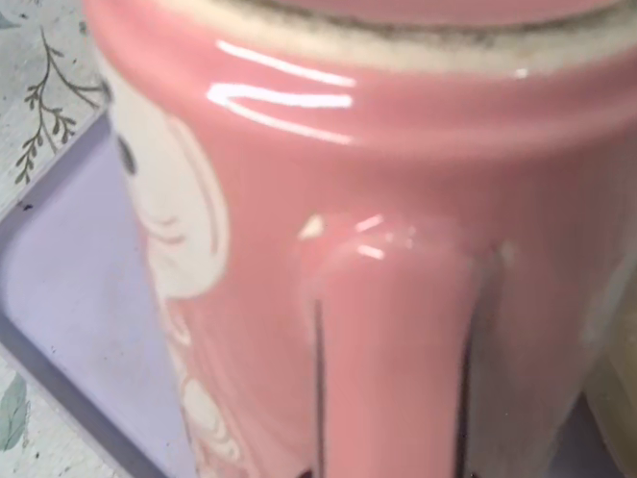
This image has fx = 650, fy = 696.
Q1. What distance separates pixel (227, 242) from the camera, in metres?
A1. Looking through the camera, pixel (227, 242) is about 0.08 m away.

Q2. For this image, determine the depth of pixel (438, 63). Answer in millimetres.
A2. In camera coordinates, pixel (438, 63) has a depth of 60 mm.

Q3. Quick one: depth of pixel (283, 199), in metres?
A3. Looking through the camera, pixel (283, 199) is about 0.07 m away.

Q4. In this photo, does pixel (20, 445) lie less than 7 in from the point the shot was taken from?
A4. no

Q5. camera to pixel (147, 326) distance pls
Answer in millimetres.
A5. Looking through the camera, pixel (147, 326) is about 283 mm away.

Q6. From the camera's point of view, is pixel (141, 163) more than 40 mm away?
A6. yes

